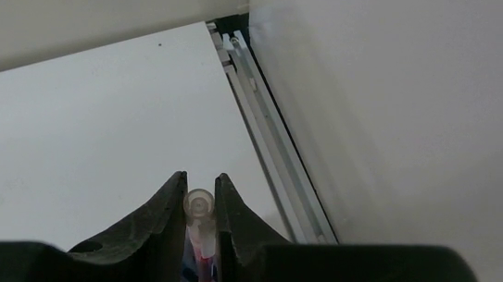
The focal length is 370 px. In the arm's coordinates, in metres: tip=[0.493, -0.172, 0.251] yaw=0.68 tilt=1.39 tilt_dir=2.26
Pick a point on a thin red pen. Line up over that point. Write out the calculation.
Thin red pen: pixel (201, 212)
Going straight down, the gripper lands at: (219, 272)
Gap right in the picture: about 0.003 m
Gap up in the picture: about -0.020 m, ignoring height (the point only appears above the landing spot because of the viewpoint)
Picture right, in the arm's axes = (cos(yaw), sin(yaw)) = (cos(0.68), sin(0.68)) = (0.778, 0.629)
Picture up, in the arm's axes = (-sin(yaw), cos(yaw)) = (-0.629, 0.778)
Move = gap right * picture right + gap up * picture up = 0.003 * (0.778, 0.629) + (-0.020) * (-0.629, 0.778) = (0.015, -0.014) m
New position = tip + move = (0.493, -0.172) + (0.015, -0.014) = (0.508, -0.186) m
Distance to move = sqrt(0.015^2 + (-0.014)^2) = 0.021 m
Lined up before the move (within 0.02 m)? 0.021 >= 0.02, so no
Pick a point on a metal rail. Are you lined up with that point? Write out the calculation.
Metal rail: pixel (276, 138)
Going straight down, the gripper lands at: (219, 272)
Gap right in the picture: about 0.071 m
Gap up in the picture: about 0.168 m
Picture right, in the arm's axes = (cos(yaw), sin(yaw)) = (cos(0.68), sin(0.68)) = (0.778, 0.629)
Picture up, in the arm's axes = (-sin(yaw), cos(yaw)) = (-0.629, 0.778)
Move = gap right * picture right + gap up * picture up = 0.071 * (0.778, 0.629) + 0.168 * (-0.629, 0.778) = (-0.050, 0.175) m
New position = tip + move = (0.493, -0.172) + (-0.050, 0.175) = (0.443, 0.003) m
Distance to move = sqrt((-0.050)^2 + 0.175^2) = 0.182 m
Lined up (within 0.02 m)? 0.182 >= 0.02, so no
